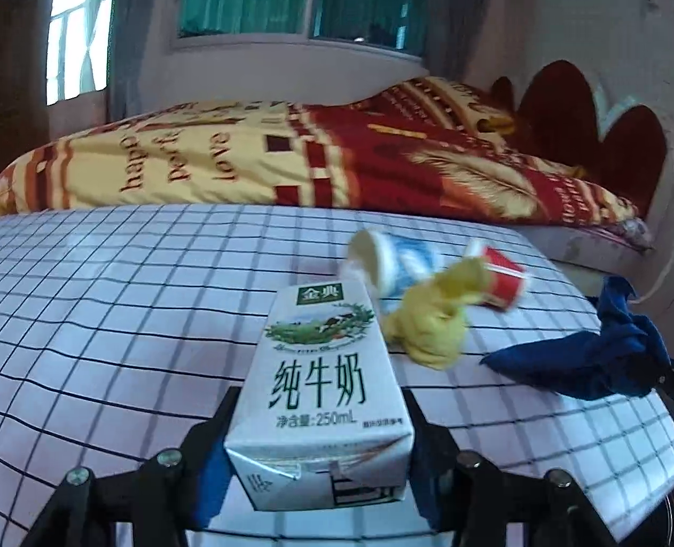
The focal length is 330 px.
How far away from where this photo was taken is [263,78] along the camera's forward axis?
5.389ft

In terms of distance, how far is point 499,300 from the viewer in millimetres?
322

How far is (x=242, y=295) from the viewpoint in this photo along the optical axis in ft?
1.016

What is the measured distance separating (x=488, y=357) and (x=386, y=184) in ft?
1.213

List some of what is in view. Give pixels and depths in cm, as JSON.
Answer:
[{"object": "yellow cloth", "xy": [435, 322], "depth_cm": 23.4}, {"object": "checked table", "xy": [61, 322], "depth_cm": 23.3}, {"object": "red paper cup", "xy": [501, 276], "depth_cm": 31.4}, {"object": "white milk carton", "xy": [322, 390], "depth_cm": 9.4}, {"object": "blue-and-white paper cup", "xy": [392, 262], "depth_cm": 29.4}]

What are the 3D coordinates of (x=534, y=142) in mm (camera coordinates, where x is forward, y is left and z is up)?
(1262, -940, 650)

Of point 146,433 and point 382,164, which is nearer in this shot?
point 146,433

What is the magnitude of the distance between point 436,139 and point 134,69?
5.911 feet

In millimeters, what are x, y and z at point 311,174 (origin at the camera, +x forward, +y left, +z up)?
(531, 41, 168)

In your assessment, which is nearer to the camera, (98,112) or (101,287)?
(101,287)

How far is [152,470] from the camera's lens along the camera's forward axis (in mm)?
57

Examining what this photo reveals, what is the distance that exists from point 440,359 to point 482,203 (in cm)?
43.5

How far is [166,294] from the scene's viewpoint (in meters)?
0.293

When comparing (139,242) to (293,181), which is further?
(293,181)

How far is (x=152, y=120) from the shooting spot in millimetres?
848

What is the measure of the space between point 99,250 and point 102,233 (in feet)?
0.180

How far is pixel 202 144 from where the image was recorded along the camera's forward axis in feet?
1.629

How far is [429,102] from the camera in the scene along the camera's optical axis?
4.511ft
